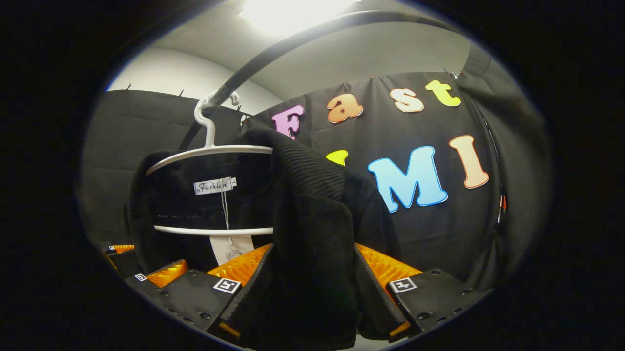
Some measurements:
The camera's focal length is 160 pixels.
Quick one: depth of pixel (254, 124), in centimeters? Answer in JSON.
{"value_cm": 116.6}
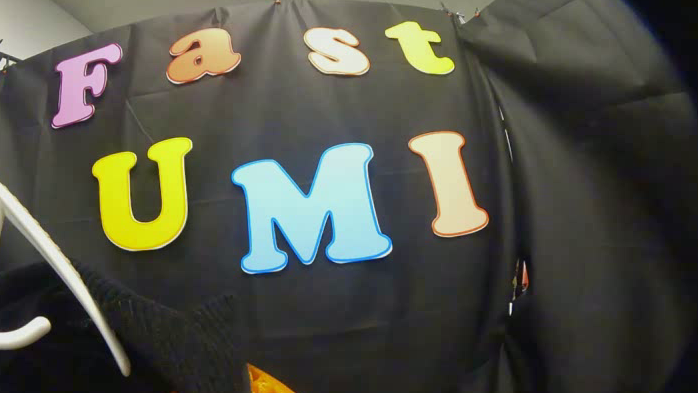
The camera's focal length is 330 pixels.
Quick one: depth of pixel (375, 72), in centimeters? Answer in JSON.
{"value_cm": 84.1}
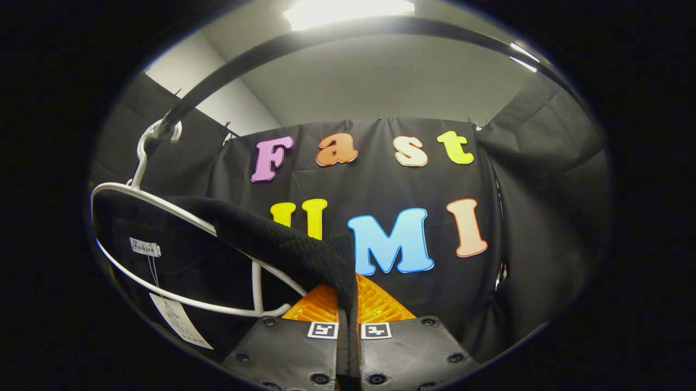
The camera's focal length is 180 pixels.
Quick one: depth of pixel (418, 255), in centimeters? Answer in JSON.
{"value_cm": 62.7}
